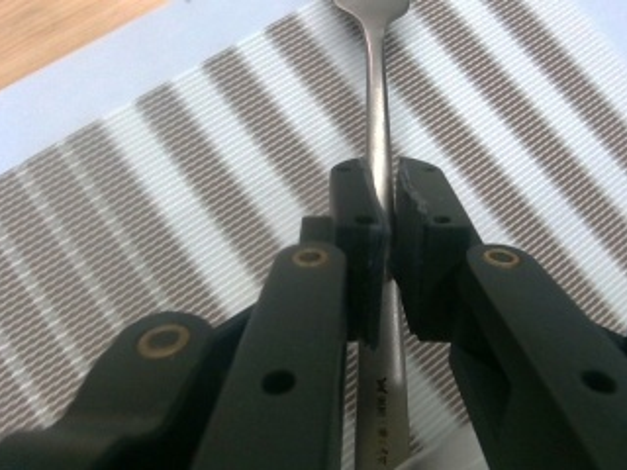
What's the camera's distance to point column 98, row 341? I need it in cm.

Around 11.4 cm.

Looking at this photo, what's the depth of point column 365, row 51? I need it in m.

Around 0.125 m.

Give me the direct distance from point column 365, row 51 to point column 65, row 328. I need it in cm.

Around 11.2 cm.

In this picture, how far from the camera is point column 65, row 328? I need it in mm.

Around 115 mm.

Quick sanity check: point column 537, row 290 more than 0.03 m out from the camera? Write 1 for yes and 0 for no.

1

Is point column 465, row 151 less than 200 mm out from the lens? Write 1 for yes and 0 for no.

1

